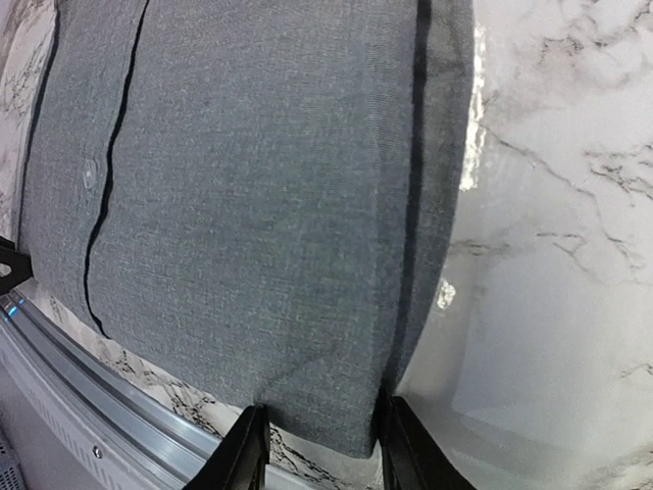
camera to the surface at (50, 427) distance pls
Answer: 23.3 centimeters
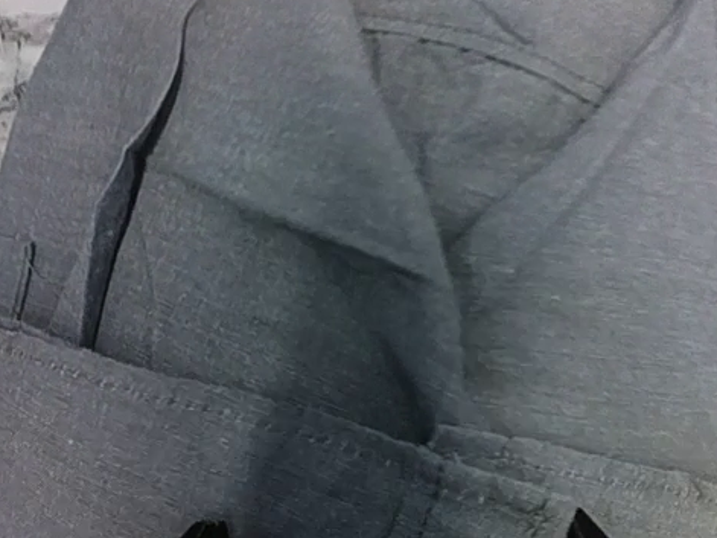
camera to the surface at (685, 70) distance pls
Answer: 13.5 centimeters
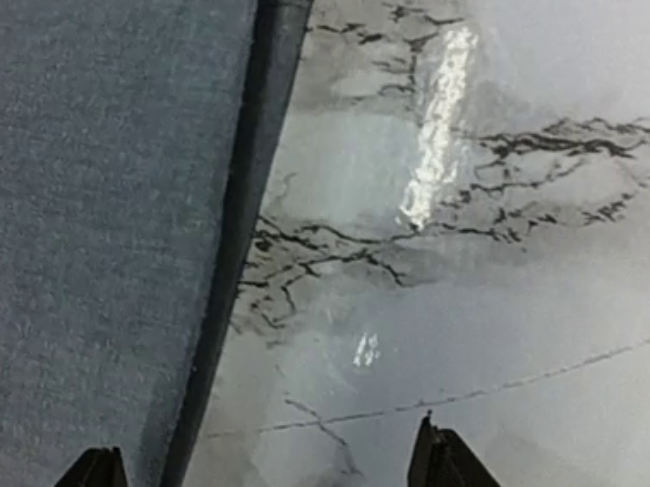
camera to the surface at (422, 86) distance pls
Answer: 12.6 centimeters
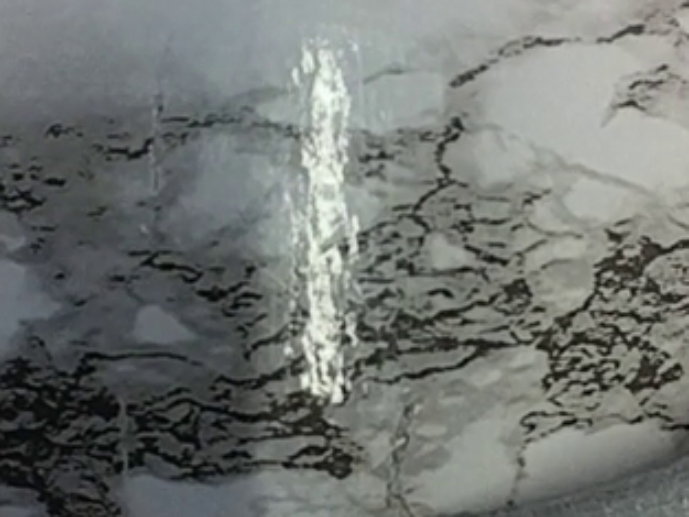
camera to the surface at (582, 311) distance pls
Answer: 10.9 centimeters
